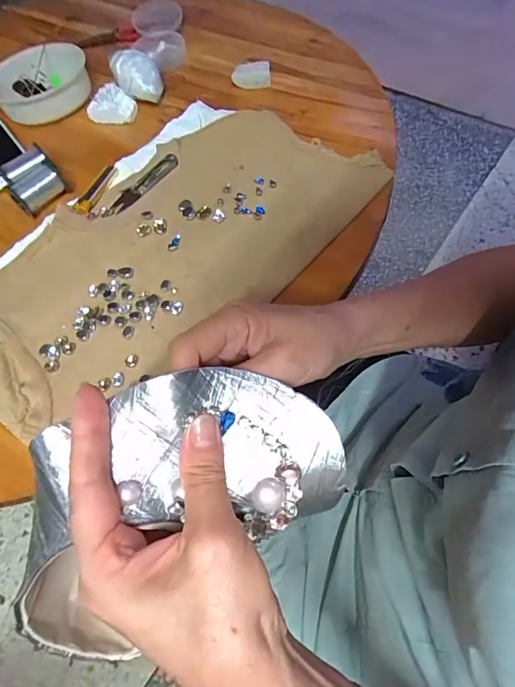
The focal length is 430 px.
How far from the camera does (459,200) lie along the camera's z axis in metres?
1.368

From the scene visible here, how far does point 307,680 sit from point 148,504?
10.0cm

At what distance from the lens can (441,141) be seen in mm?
1479

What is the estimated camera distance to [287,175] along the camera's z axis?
50.1cm

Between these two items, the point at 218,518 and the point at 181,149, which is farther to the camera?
the point at 181,149

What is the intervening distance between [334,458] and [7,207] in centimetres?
52.2

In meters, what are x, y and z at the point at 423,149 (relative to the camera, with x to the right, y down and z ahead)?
(0.592, -0.691, 1.487)

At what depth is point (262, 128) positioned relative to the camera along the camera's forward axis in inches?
20.98

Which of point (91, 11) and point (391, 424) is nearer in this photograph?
point (391, 424)

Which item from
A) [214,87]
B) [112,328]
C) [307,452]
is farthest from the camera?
[214,87]

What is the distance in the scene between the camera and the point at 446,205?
1.370 m

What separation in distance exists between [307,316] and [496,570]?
0.149m

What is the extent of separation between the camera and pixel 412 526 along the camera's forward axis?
30.0 centimetres

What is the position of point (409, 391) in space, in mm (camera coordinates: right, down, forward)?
(171, 54, 478)

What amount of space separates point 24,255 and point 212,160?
0.797 ft

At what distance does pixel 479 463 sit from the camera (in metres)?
0.232

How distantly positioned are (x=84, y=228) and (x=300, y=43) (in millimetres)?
451

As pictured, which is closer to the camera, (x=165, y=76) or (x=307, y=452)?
(x=307, y=452)

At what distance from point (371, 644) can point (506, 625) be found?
204 mm

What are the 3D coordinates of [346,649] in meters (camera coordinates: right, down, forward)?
(0.072, 0.247, 0.353)

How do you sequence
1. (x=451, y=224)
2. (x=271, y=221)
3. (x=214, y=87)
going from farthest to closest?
1. (x=451, y=224)
2. (x=214, y=87)
3. (x=271, y=221)

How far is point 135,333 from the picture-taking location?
1.375 ft

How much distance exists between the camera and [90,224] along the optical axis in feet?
1.613
